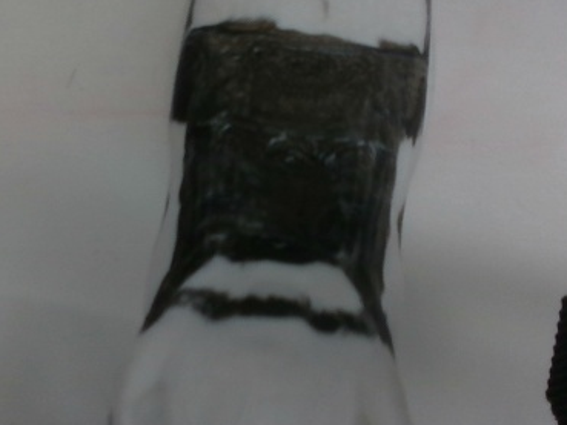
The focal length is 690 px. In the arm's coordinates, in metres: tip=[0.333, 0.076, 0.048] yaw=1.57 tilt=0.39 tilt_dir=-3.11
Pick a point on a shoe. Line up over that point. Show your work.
Shoe: pixel (289, 152)
Spot straight below the gripper: (277, 356)
Offset right in the picture ≈ 0.002 m
Offset up in the picture ≈ 0.034 m
Picture right, in the arm's axes = (cos(yaw), sin(yaw)) = (cos(1.57), sin(1.57)) = (0.001, 1.000)
Picture up, in the arm's axes = (-sin(yaw), cos(yaw)) = (-1.000, 0.001)
Move = offset right · picture right + offset up · picture up = 0.002 · (0.001, 1.000) + 0.034 · (-1.000, 0.001) = (-0.034, 0.002) m
Target = tip + move = (0.333, 0.076) + (-0.034, 0.002) = (0.299, 0.078) m
Length of the move = √((-0.034)² + 0.002²) = 0.034 m
Already lined up (within 0.02 m)? 0.034 ≥ 0.02, so no
